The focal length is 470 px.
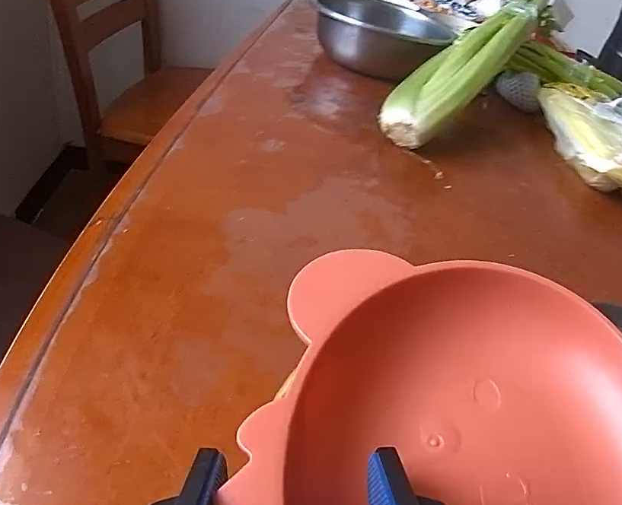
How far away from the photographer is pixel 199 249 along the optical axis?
249 mm

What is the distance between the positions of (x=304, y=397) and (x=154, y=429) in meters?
0.089

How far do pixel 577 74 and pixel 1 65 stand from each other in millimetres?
1160

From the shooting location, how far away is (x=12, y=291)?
0.545 meters

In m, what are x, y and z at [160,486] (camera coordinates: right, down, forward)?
(-0.058, 0.087, 0.155)

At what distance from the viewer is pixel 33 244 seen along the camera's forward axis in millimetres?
613

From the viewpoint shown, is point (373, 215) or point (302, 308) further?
point (373, 215)

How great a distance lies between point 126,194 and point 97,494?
0.600ft

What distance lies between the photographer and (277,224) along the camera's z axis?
27.6 cm

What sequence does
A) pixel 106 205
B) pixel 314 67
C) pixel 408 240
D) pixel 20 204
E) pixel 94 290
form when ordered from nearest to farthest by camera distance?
pixel 94 290, pixel 106 205, pixel 408 240, pixel 314 67, pixel 20 204

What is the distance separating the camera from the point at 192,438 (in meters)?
0.172

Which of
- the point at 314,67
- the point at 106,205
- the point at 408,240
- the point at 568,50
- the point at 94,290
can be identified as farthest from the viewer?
the point at 568,50

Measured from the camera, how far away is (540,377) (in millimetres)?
147

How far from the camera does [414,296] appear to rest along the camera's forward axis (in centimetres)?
14.6

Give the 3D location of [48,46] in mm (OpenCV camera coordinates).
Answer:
(-702, -606, 1054)

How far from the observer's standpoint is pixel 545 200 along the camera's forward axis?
1.232 ft

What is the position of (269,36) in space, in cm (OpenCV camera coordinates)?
(-4.8, -26.7, 52.8)

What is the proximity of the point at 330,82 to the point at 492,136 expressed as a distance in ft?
0.556

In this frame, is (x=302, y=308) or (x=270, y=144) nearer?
(x=302, y=308)

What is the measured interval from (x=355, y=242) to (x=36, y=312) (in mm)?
181

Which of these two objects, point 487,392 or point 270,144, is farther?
point 270,144

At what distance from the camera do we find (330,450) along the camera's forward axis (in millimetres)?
117

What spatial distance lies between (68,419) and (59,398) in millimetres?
12
